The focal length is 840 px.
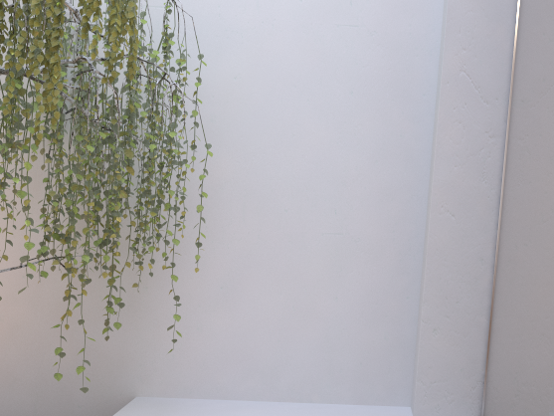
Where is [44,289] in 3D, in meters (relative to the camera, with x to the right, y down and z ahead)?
(-0.93, 0.35, 3.75)

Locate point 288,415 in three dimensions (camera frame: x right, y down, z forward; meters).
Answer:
(0.06, 0.84, 3.41)

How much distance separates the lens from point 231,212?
3679mm

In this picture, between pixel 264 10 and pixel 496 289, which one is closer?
pixel 496 289

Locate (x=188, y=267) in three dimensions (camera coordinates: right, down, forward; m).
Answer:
(-0.36, 0.25, 3.69)

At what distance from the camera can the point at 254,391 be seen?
3661 mm

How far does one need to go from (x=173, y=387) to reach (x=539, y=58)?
2.03 m

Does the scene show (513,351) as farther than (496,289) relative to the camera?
No

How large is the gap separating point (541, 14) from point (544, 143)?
53 cm

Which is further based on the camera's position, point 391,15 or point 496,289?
point 391,15

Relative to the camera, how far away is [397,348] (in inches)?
142

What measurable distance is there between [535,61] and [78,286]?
6.80 ft

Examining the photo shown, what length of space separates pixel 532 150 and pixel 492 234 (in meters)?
0.65

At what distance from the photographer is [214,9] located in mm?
3696

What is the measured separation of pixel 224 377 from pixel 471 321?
108 cm

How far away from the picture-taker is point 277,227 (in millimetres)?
3661

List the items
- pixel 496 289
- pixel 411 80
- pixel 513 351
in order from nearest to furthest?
pixel 513 351 → pixel 496 289 → pixel 411 80

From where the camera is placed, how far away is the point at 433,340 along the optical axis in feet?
11.2

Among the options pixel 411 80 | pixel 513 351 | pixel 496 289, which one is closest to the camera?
pixel 513 351

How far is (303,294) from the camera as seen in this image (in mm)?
3645

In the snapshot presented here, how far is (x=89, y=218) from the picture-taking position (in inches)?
112

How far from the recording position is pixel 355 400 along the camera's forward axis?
3617 mm

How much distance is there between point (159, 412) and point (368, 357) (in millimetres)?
874
